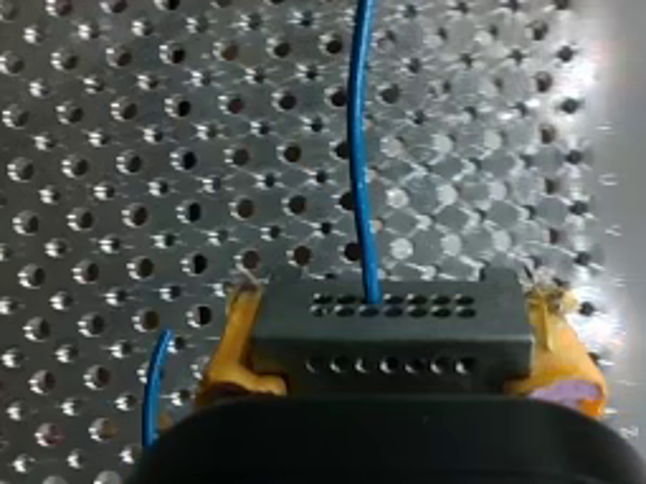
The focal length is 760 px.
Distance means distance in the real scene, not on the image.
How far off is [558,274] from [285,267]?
0.368 feet

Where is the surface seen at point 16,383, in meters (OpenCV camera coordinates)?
(-0.120, 0.056, 0.312)

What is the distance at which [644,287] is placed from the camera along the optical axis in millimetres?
306

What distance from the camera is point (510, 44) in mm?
309

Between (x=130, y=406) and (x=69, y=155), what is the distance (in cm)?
10.3

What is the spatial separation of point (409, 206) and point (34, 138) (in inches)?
5.96

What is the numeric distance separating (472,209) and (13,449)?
20.6 centimetres

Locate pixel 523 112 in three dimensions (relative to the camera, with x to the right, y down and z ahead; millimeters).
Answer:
(82, -53, 309)

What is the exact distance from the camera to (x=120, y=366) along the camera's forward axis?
312 millimetres

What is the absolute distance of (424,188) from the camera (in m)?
0.310

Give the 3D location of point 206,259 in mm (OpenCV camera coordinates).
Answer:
(-47, 7, 313)

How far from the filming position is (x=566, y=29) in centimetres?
30.9

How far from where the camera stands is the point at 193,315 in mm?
312

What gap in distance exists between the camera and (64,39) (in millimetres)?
321

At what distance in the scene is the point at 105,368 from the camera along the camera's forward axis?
31.3 cm

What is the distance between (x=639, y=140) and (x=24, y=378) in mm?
267

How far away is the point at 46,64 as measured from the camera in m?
0.321
